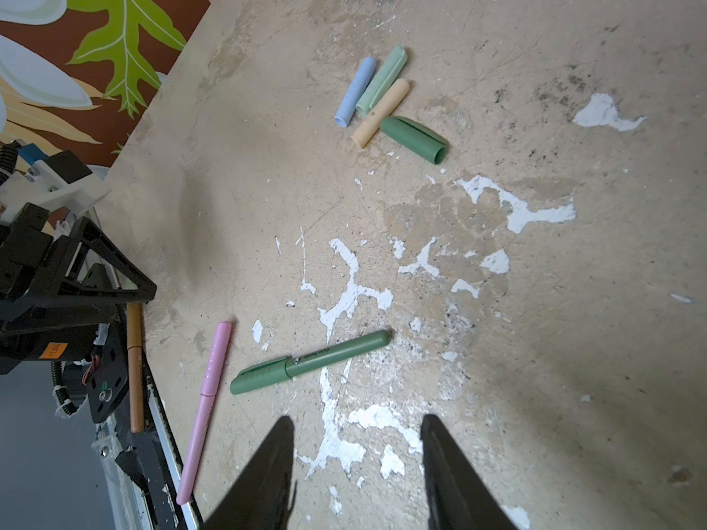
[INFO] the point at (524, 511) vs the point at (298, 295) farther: the point at (298, 295)
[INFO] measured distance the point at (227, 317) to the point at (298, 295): 0.082 m
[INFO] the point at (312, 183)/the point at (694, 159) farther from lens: the point at (312, 183)
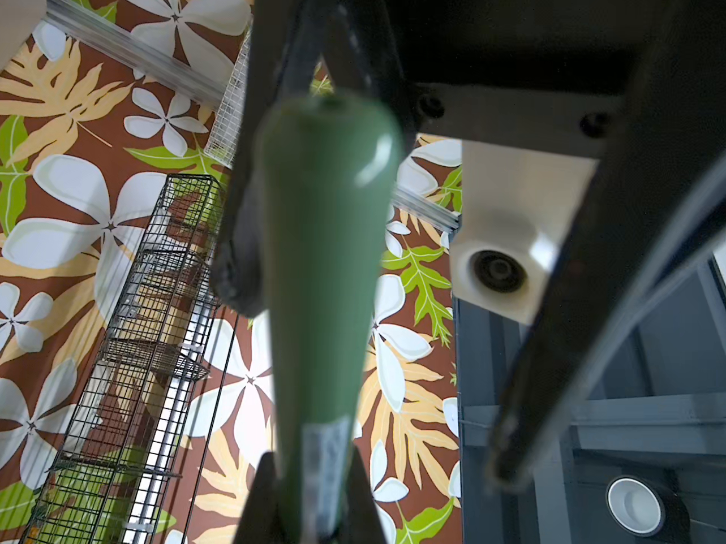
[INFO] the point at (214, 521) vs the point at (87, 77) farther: the point at (87, 77)
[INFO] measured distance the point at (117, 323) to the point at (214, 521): 0.290 m
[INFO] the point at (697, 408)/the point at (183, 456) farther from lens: the point at (697, 408)
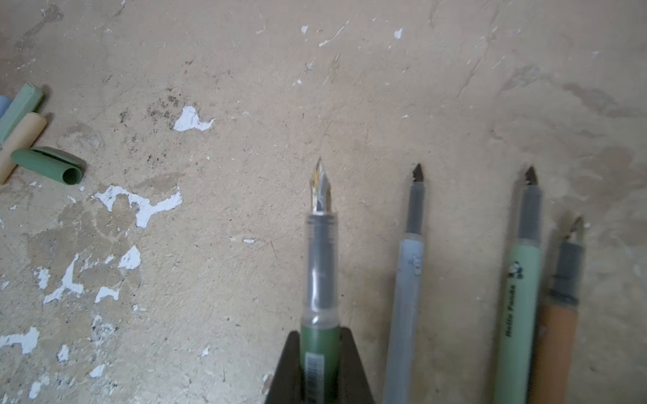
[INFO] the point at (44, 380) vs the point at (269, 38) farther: the point at (269, 38)
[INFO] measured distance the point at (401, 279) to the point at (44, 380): 0.208 m
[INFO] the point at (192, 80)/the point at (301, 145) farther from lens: the point at (192, 80)
